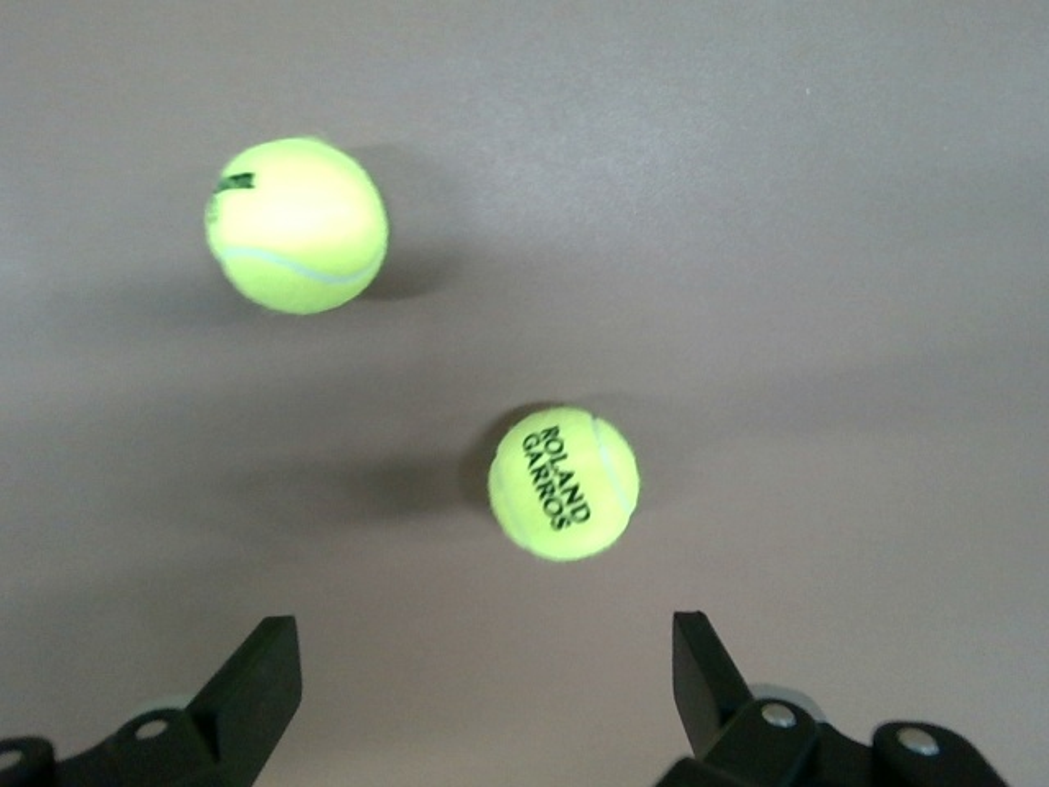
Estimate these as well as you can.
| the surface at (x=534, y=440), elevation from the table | 3.9 cm |
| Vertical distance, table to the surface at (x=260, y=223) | 5.7 cm |
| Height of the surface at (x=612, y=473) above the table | 4.9 cm |
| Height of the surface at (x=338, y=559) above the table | 0.0 cm |
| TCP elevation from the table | 15.7 cm |
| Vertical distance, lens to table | 29.9 cm |
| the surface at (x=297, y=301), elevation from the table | 4.3 cm |
